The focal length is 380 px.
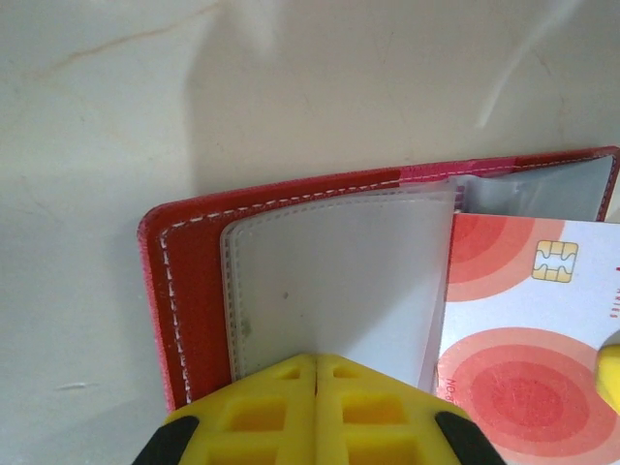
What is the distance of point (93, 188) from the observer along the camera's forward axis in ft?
0.20

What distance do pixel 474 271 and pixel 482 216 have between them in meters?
0.02

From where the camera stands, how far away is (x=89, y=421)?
2.91 inches

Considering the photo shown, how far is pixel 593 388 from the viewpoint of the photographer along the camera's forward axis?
0.10m

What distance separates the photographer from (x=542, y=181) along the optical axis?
0.379ft

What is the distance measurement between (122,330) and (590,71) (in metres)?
0.14

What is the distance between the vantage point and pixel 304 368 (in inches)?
3.22

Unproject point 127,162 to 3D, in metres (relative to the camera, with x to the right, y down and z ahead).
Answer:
(-0.030, -0.011, 0.062)

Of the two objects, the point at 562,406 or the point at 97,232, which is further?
the point at 562,406

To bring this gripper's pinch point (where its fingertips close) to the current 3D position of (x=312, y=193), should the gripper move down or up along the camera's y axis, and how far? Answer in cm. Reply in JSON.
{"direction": "up", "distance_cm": 4.3}

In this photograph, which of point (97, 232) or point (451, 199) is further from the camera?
point (451, 199)

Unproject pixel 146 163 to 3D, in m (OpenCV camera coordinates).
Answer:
(-0.027, -0.011, 0.063)

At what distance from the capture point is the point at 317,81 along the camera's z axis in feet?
0.24

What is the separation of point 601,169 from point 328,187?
110 mm

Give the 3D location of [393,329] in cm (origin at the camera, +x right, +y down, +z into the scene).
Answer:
(2.2, 2.6, 10.1)

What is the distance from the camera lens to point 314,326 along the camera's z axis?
8.8 centimetres

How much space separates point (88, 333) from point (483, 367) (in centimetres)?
10.2

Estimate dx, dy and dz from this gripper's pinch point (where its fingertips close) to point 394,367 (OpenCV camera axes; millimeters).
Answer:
(22, 3, 14)

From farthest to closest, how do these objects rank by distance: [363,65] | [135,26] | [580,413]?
[580,413] > [363,65] > [135,26]

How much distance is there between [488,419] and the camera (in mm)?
113

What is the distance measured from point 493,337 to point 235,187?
83mm

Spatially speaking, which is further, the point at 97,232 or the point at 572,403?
the point at 572,403

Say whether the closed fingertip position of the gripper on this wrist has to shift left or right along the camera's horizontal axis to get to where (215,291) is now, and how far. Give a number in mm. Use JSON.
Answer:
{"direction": "left", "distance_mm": 19}

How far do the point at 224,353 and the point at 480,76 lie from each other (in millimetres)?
88

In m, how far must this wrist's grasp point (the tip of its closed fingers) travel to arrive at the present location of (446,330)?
0.04

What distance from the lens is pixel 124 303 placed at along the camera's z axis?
0.228ft

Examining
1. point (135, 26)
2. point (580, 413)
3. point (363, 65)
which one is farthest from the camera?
point (580, 413)
